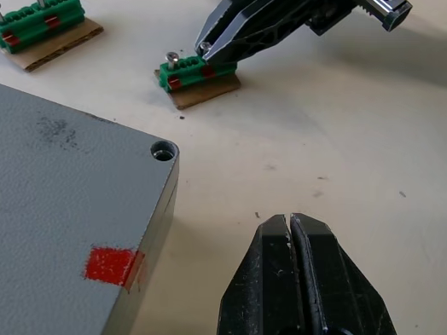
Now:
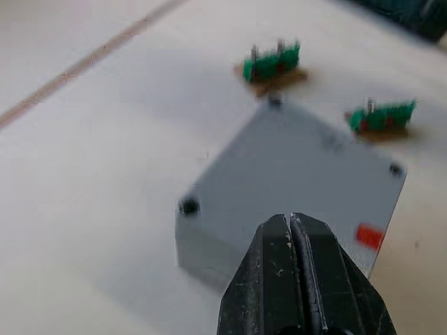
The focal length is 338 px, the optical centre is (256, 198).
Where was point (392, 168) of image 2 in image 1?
[156, 152]
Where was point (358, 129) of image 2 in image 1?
[171, 89]
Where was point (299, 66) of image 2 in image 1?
[90, 17]
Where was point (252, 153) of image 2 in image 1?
out of view
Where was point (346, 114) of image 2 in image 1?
[156, 71]
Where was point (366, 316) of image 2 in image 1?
on the gripper
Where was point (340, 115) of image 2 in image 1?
[150, 74]
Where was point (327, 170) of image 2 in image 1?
[48, 176]
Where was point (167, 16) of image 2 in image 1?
out of view
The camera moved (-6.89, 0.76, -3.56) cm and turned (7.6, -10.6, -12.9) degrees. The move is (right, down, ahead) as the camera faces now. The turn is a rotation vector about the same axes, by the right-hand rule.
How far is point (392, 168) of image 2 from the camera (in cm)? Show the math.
In image 1: (156, 152)
Lens distortion: small
Without the rotation = (156, 152) rotated by (-7.6, 10.6, 12.9) degrees = (229, 184)
Disparity in x = 229 - 392 = -163 px
Pixels from centre = 229 - 256 = -27 px
Depth = (focal length * move right - pixels from centre * move ahead) / disparity = (338 * (-6.89) - (-27) * (-3.56)) / (-163) = (-2328.82 - 96.12) / (-163) = -2424.94 / (-163) = 14.9 cm
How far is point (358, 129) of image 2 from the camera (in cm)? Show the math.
In image 1: (171, 89)
Lens distortion: small
Without the rotation = (171, 89) rotated by (-7.6, 10.6, 12.9) degrees = (256, 130)
Disparity in x = 256 - 358 = -102 px
Pixels from centre = 256 - 256 = 0 px
Depth = (focal length * move right - pixels from centre * move ahead) / disparity = (338 * (-6.89) - 0 * (-3.56)) / (-102) = (-2328.82 - 0) / (-102) = -2328.82 / (-102) = 22.8 cm
